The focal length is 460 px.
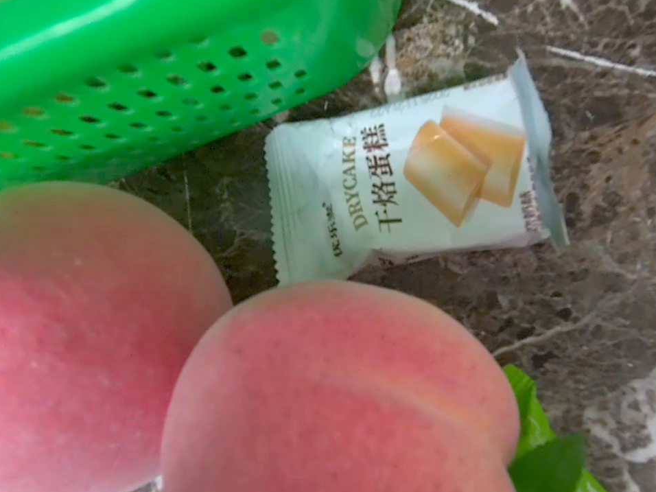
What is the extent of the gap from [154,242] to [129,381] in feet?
0.098

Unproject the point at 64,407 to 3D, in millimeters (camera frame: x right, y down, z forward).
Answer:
(-49, 29, 90)

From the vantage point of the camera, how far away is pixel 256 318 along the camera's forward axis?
0.084 metres

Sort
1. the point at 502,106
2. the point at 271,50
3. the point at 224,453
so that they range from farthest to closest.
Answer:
the point at 502,106 > the point at 271,50 > the point at 224,453

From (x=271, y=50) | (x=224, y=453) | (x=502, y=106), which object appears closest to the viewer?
(x=224, y=453)

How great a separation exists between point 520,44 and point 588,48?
2.0 cm

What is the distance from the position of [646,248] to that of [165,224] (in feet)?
0.435

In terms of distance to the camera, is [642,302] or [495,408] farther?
[642,302]

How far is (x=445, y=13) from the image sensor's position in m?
0.151

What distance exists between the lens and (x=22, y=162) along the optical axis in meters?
0.119

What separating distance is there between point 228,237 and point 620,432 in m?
0.136

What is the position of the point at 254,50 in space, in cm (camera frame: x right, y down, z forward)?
(-1.5, -3.8, 10.4)

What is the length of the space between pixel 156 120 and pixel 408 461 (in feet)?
0.315

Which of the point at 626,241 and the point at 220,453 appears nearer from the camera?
the point at 220,453

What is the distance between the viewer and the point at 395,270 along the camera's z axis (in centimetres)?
14.5

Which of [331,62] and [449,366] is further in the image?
[331,62]

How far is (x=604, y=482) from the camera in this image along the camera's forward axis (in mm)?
121

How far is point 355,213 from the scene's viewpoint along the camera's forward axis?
0.136 metres

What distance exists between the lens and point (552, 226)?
0.121 metres

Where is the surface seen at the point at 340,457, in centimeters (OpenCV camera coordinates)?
(0.2, 3.1, 7.0)

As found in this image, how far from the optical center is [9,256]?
0.091 metres

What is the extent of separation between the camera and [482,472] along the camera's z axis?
0.076 metres
